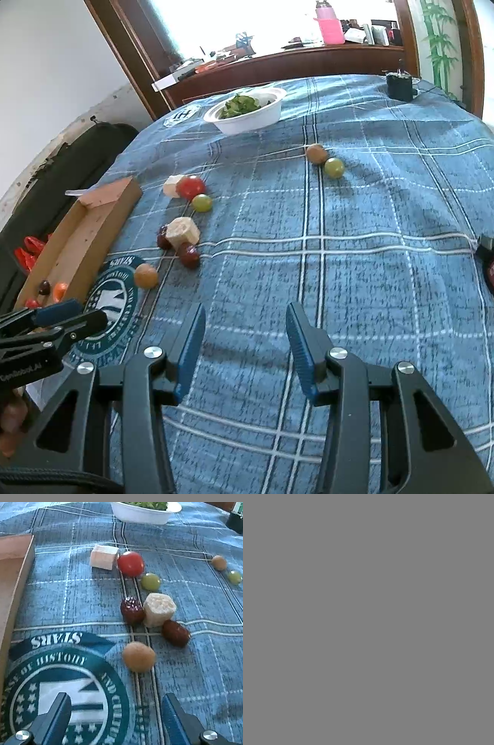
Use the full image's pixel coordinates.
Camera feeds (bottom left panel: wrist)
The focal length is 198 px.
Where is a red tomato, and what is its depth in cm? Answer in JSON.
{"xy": [131, 564], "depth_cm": 22.1}
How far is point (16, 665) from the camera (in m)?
0.161
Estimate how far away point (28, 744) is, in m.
0.070
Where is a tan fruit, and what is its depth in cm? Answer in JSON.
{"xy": [138, 656], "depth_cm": 15.8}
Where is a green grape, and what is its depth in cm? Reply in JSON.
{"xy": [150, 581], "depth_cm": 21.9}
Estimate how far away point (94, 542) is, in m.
0.272
